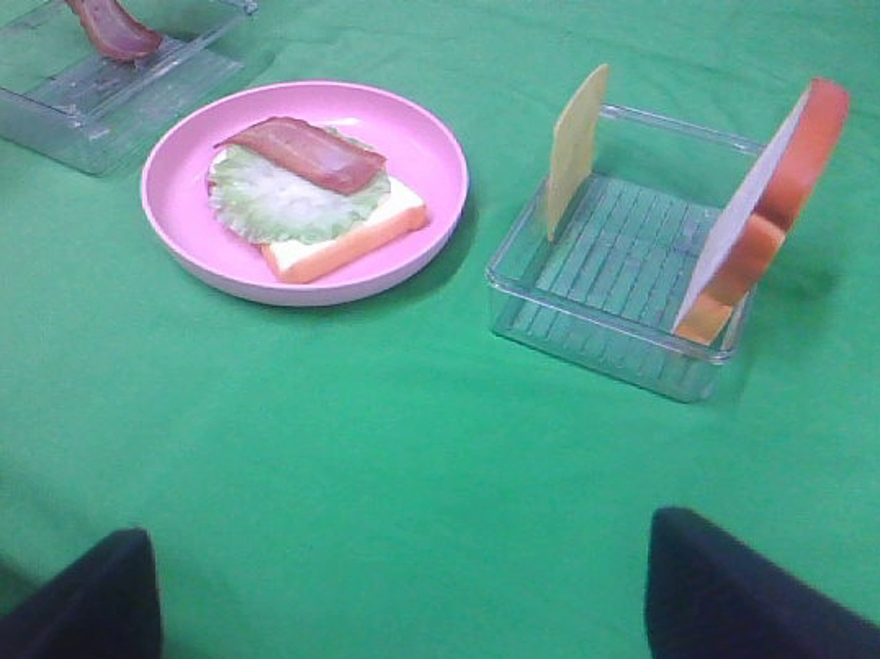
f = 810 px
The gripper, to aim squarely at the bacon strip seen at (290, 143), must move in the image up.
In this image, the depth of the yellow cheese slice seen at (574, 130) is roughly 505 mm.
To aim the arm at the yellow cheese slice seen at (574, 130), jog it 122 mm to the right and 25 mm up.
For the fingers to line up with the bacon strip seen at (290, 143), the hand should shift 55 mm to the left.
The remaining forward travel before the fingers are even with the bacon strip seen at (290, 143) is 436 mm.
